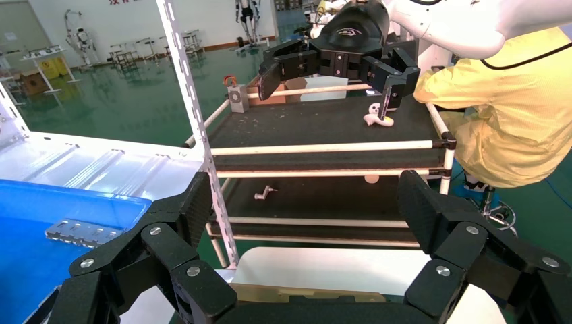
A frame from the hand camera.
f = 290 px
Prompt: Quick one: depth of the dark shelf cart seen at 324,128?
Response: 138.9 centimeters

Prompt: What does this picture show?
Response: It shows a robot gripper's view of a dark shelf rack in a green-floored room, with another robot arm above the rack and a person in yellow beside it.

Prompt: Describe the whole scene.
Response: Black gripper fingers frame the bottom of the view, with a rack of dark shelves and pale rails ahead holding a few small objects. Another robot arm with a black gripper reaches over the top shelf, and a person in yellow is at the right. Behind them is a large room with a green floor, tables and humanoid robots near a white wall.

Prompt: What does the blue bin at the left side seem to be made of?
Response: Plastic

